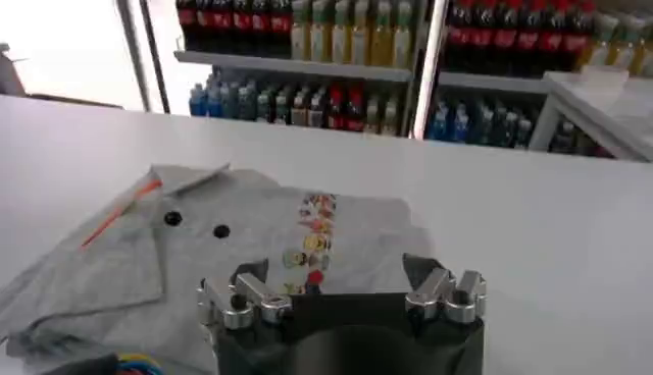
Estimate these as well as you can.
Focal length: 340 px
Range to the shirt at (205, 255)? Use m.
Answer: 0.301 metres.
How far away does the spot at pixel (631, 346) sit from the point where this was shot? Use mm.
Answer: 245 millimetres.
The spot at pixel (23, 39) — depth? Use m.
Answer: 2.107 metres.
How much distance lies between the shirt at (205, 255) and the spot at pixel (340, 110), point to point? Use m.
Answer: 1.073 metres.
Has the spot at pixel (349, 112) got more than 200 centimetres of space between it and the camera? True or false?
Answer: False.
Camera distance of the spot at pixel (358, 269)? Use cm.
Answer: 29.6 centimetres.
